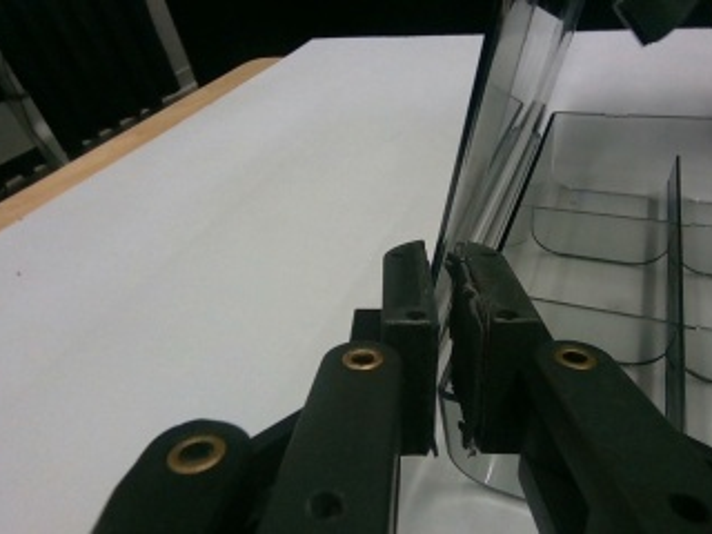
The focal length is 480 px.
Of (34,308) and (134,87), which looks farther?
(134,87)

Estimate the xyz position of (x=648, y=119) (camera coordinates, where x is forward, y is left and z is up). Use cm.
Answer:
(21.8, -13.9, 7.0)

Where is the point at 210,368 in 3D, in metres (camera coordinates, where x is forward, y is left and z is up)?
(0.210, 0.061, -0.043)

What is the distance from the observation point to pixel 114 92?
1983 mm

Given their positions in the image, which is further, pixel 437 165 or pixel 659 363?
pixel 437 165

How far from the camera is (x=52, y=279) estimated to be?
0.935ft

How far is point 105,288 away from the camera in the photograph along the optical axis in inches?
10.59

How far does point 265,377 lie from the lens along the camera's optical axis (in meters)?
0.200

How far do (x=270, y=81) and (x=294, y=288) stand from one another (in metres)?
0.343

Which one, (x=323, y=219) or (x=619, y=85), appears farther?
(x=619, y=85)

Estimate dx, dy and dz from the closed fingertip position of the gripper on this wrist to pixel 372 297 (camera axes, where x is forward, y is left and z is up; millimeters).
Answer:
(112, 10, -6)

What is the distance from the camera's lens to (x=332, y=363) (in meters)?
0.070

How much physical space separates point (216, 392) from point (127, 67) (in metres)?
2.170

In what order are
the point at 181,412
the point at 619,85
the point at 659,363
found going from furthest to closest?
1. the point at 619,85
2. the point at 181,412
3. the point at 659,363

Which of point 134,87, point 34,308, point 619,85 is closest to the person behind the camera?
point 34,308

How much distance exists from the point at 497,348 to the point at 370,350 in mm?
20

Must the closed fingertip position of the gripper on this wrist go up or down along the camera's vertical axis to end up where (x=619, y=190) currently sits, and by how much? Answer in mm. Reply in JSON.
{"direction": "up", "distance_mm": 49}

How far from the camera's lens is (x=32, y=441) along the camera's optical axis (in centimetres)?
19.7

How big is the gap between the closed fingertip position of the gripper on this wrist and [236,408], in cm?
11.1

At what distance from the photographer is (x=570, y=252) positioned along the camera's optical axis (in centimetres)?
21.9

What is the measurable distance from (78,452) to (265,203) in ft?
0.558

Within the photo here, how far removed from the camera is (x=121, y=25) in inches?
76.42

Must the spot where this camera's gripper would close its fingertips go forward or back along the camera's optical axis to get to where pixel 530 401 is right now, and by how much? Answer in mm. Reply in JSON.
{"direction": "back", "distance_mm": 42}

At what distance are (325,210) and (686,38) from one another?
1.239 feet

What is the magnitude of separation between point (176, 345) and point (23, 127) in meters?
1.645

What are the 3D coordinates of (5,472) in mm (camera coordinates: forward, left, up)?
(188, 129, -76)

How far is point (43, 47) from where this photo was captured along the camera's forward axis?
1753 mm
